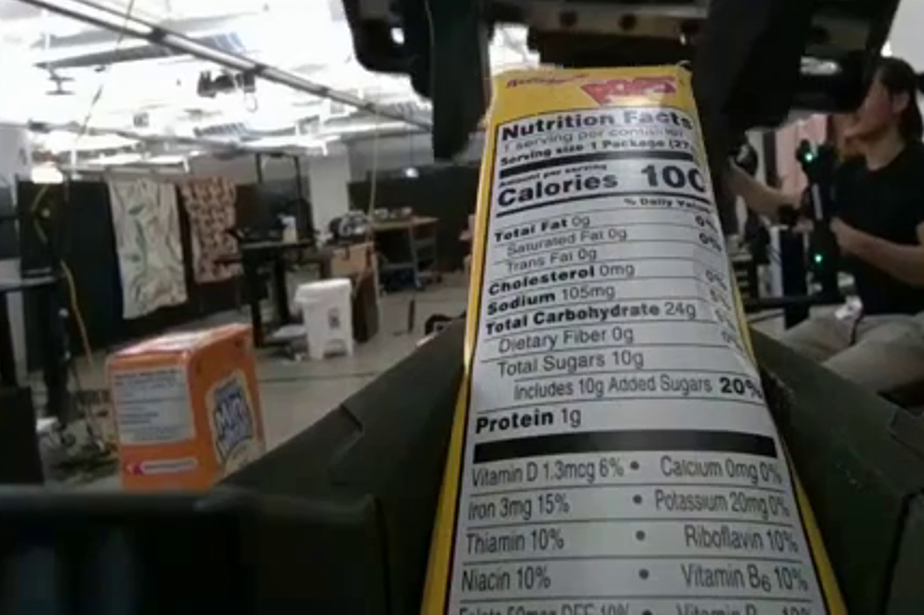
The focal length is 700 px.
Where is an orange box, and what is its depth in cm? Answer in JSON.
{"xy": [184, 385], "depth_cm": 32.3}
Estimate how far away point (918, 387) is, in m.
2.039
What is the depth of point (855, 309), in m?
2.231
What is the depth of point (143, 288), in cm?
559.9
